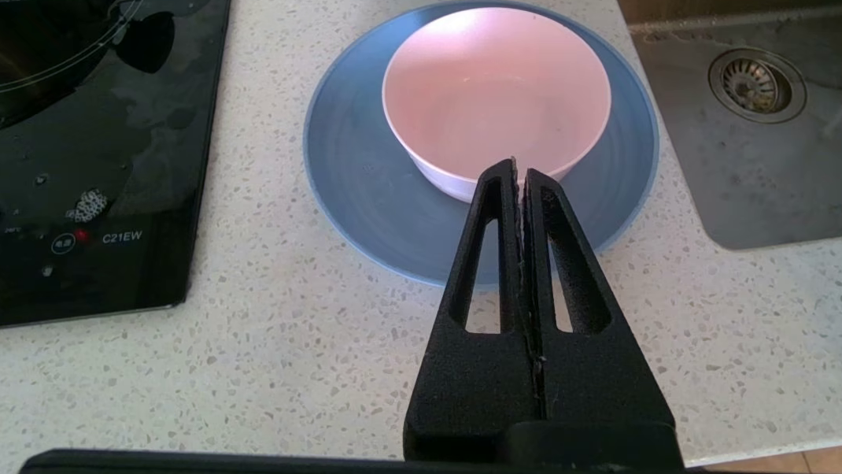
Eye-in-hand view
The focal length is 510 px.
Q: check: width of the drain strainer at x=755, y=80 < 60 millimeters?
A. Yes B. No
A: B. No
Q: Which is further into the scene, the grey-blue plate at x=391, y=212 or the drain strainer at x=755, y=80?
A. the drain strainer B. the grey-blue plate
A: A. the drain strainer
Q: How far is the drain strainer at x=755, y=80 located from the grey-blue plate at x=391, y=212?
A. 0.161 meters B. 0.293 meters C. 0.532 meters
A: C. 0.532 meters
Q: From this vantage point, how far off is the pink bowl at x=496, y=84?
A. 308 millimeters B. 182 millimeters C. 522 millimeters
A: A. 308 millimeters
